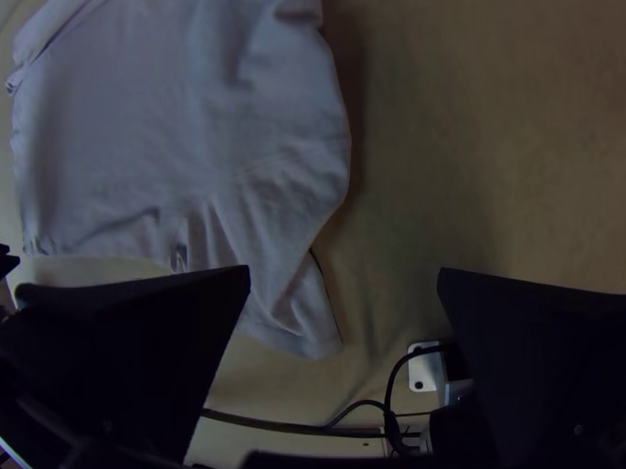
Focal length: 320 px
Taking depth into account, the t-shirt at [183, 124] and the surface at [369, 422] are 0.325 m apart.
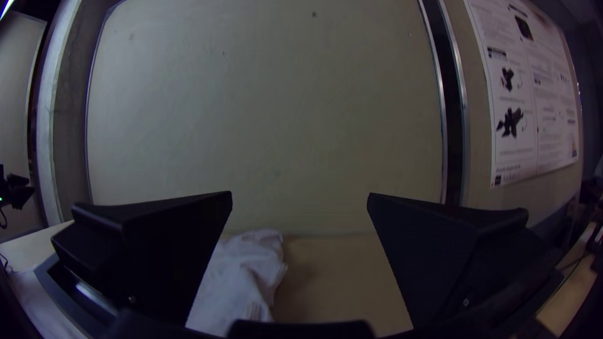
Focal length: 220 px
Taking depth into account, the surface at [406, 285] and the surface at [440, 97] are 0.636 m apart.
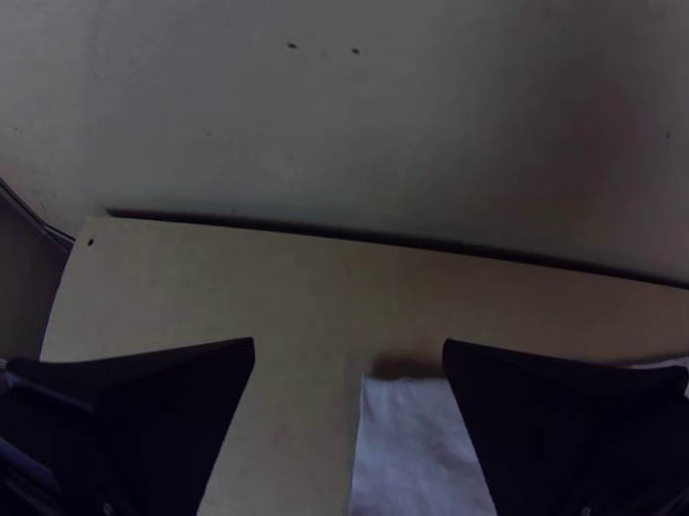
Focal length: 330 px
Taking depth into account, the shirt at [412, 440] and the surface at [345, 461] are 0.044 m apart.
